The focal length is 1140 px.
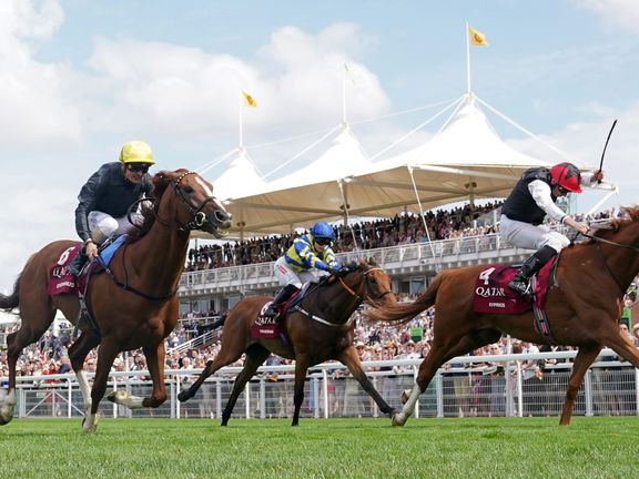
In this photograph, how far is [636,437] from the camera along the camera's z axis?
7103 millimetres

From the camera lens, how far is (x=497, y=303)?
32.5ft

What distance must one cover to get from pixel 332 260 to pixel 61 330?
31.1m

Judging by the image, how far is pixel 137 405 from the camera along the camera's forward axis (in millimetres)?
9684

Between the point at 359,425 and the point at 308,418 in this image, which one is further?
the point at 308,418

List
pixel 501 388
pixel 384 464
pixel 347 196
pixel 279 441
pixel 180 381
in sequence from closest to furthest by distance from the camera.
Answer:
pixel 384 464
pixel 279 441
pixel 501 388
pixel 180 381
pixel 347 196

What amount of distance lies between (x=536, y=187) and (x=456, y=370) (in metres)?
5.62

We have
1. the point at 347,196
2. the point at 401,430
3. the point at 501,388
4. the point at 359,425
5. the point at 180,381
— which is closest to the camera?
the point at 401,430

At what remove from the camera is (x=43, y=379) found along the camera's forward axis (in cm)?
2049

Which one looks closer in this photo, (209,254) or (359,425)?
(359,425)

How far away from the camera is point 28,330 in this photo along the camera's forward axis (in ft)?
34.9

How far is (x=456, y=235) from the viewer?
126ft

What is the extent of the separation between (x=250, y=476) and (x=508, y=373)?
9602mm

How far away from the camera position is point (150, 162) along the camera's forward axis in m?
10.1

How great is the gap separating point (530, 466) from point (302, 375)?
21.5 feet

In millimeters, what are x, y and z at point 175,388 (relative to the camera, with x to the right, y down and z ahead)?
(-2314, 2405, 18469)

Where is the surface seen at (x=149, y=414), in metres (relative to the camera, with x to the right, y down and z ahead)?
(-2.75, 2.82, 18.51)

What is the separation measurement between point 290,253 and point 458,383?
10.9ft

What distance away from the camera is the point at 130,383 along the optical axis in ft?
61.9

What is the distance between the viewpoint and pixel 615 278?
30.4 ft

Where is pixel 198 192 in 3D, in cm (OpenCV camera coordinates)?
(-96, -37, 901)

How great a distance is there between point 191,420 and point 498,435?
8703 millimetres

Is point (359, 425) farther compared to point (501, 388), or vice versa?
point (501, 388)
